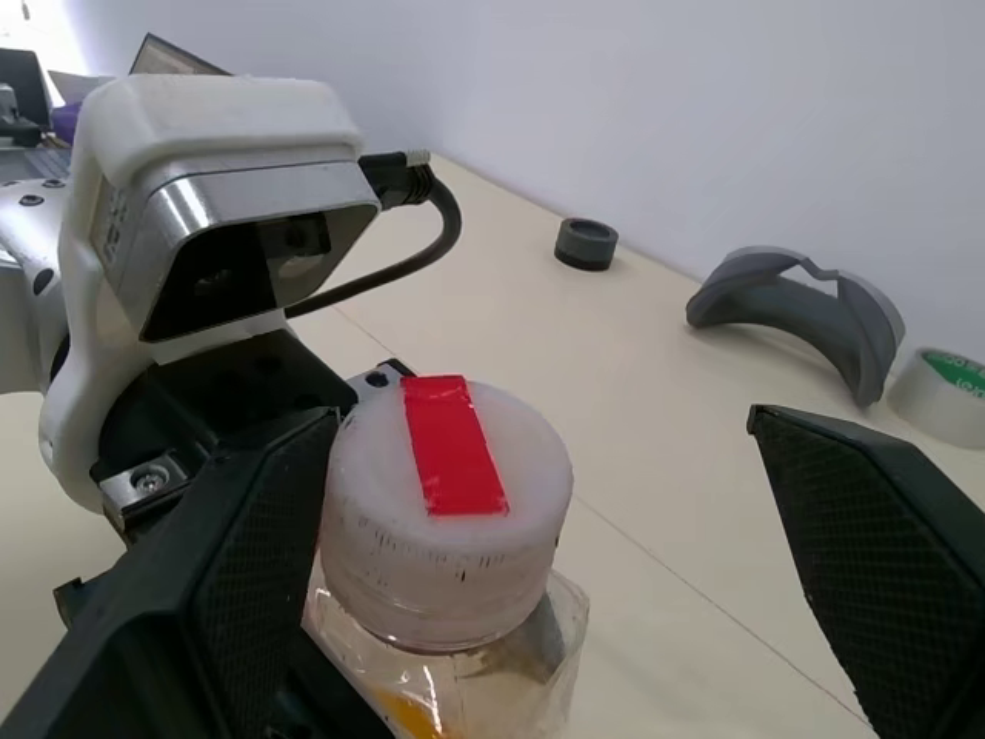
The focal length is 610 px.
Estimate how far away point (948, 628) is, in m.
0.060
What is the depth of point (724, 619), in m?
0.293
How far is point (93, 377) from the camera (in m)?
0.126
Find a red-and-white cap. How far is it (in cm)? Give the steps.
Position in the image: (448, 485)
Edges: (430, 648), (461, 382)
Apparent span = sqrt((461 - 430)**2 + (648 - 382)**2) = 268 px
Physical span ~ 4.6 cm
Distance = focal length * physical span / apparent span = 610 * 4.6 / 268 = 10.5 cm
